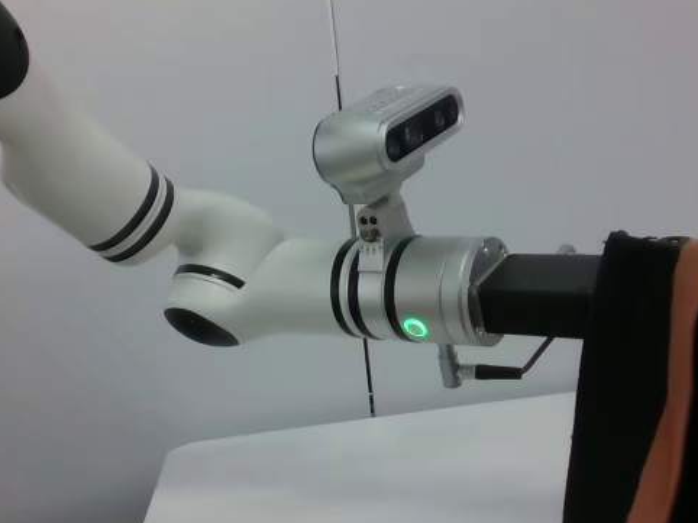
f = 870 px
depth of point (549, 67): 0.801 meters.
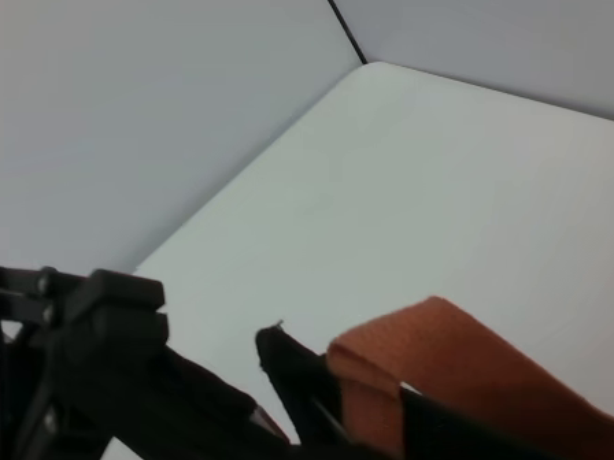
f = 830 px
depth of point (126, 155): 0.700 meters.
